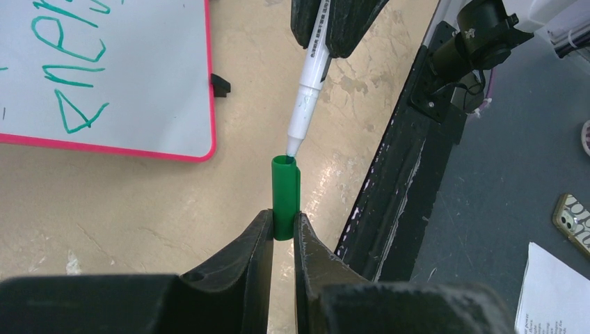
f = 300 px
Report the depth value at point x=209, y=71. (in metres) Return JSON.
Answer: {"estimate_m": 0.360}
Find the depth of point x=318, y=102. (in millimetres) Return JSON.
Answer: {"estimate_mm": 430}
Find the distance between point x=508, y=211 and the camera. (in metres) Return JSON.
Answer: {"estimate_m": 0.490}
